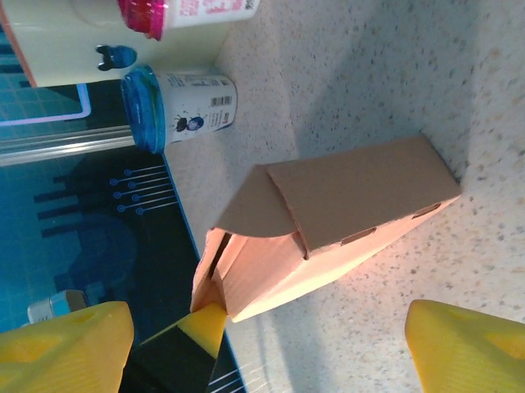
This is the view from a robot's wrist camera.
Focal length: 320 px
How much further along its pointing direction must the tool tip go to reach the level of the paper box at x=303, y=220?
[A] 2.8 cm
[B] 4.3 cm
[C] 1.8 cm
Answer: [B]
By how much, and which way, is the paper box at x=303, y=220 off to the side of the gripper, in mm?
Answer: 14 mm right
